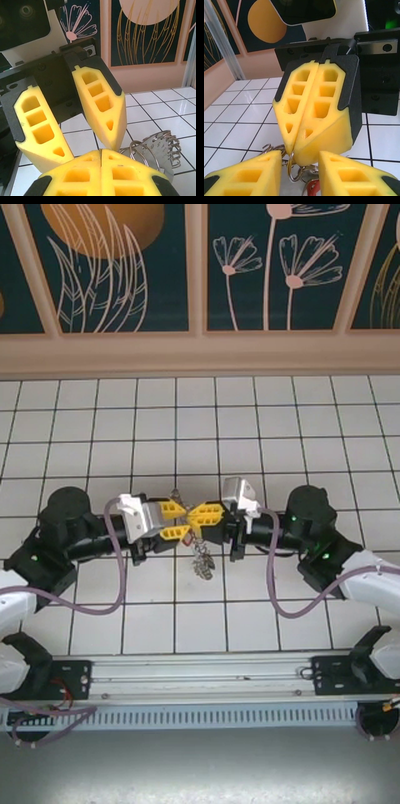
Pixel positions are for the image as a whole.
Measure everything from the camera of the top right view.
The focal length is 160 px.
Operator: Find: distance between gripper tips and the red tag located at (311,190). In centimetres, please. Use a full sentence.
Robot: Measured at the fingertips, my distance to the red tag located at (311,190) is 24.3 centimetres.
